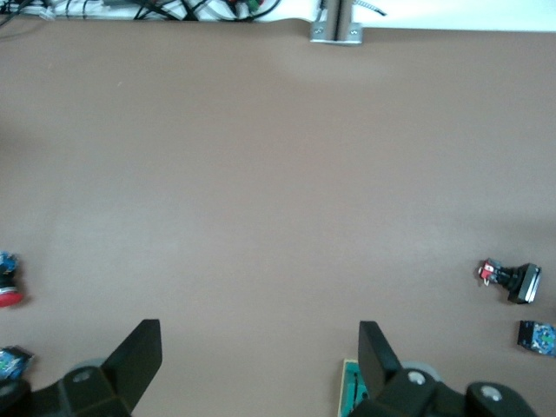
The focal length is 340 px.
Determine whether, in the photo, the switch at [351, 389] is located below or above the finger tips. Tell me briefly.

The switch at [351, 389] appears below the finger tips in the photo.

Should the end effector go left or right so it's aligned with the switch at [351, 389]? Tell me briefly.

It's right for the switch at [351, 389].

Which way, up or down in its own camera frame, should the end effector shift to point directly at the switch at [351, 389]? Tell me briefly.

Move down in the image.

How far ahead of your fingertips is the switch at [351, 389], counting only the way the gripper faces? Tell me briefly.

Around 22.2 centimeters to go.

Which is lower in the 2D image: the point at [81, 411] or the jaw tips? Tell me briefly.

In the 2D image, the point at [81, 411] appears lower than the jaw tips.

